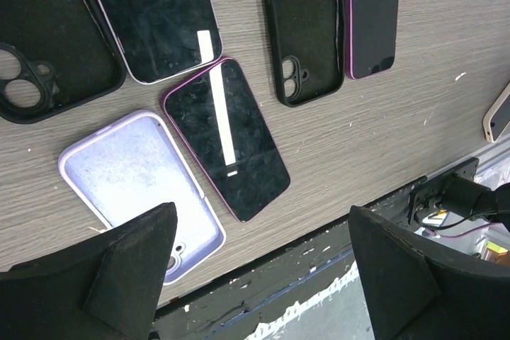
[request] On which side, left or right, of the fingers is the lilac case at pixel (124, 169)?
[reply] left
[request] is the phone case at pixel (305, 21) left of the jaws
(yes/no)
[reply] no
